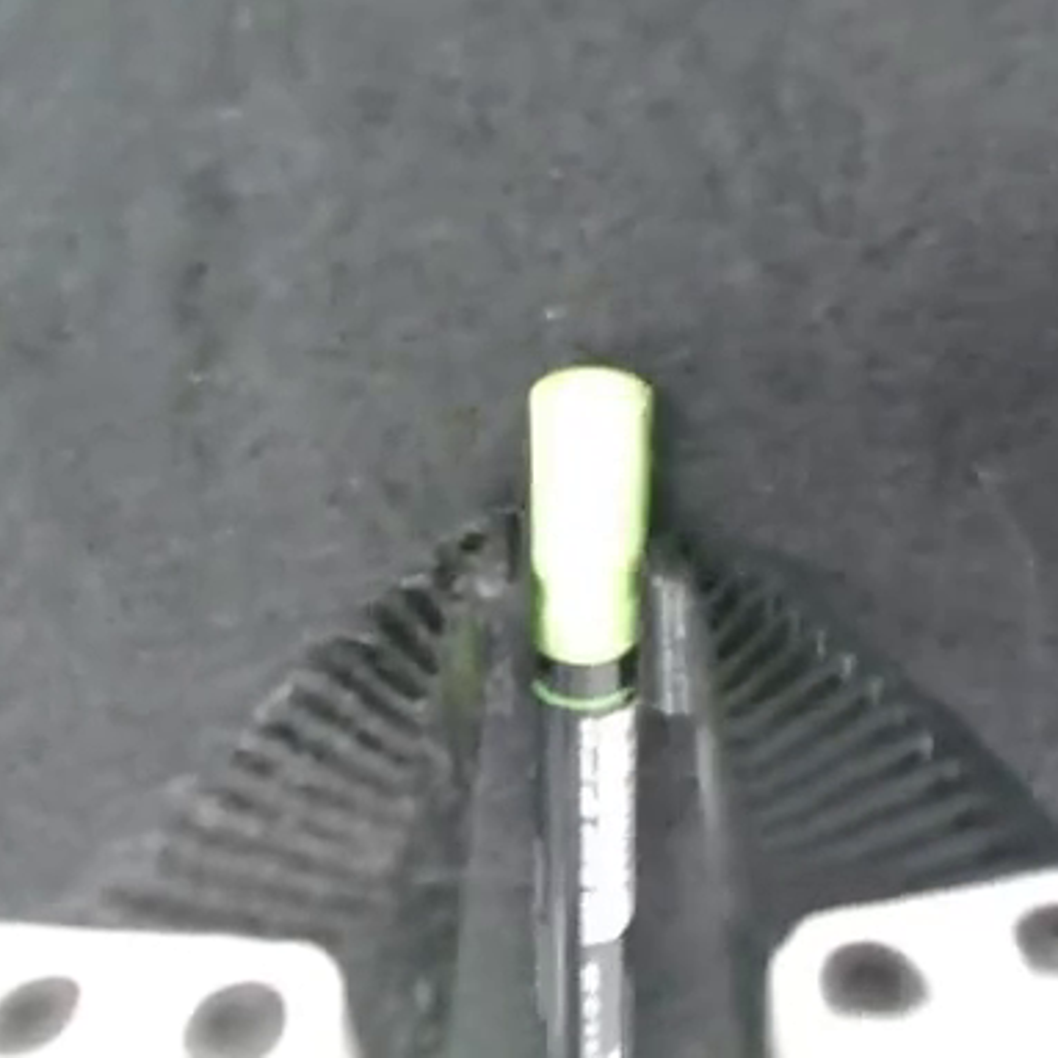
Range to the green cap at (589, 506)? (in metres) 0.111 metres.
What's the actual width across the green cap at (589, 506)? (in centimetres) 1.1 centimetres.
